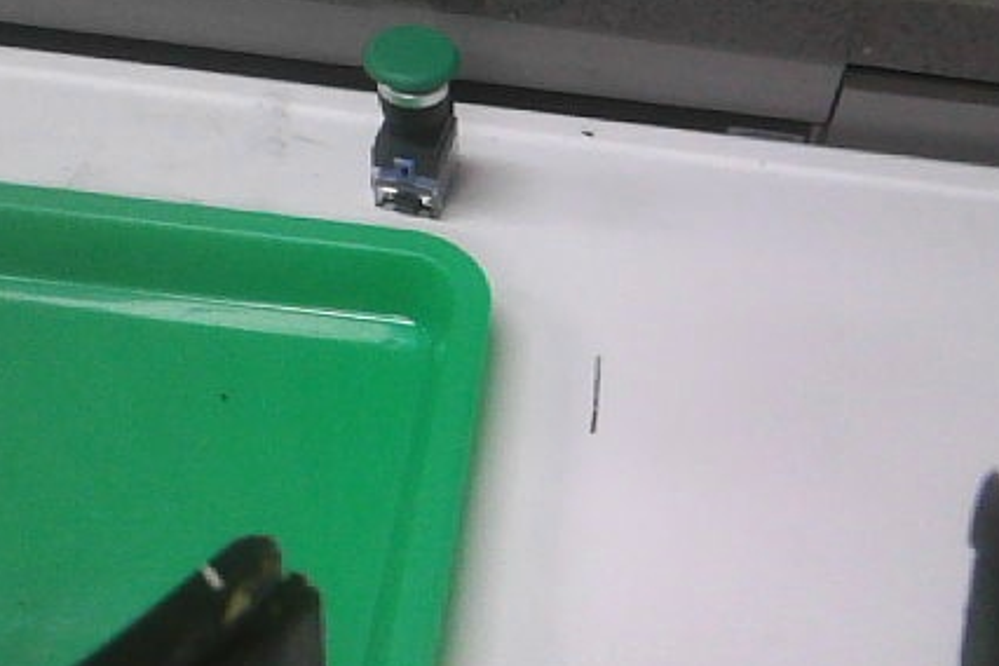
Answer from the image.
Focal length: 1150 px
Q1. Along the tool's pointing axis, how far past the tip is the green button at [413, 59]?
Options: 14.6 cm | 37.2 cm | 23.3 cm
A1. 37.2 cm

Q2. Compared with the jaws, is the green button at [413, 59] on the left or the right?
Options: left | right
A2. left

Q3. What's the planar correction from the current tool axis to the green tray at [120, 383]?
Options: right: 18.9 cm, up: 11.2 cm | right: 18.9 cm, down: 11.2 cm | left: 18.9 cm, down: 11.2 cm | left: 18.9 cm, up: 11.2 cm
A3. left: 18.9 cm, down: 11.2 cm

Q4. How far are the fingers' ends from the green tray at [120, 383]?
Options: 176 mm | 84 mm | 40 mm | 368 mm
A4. 368 mm

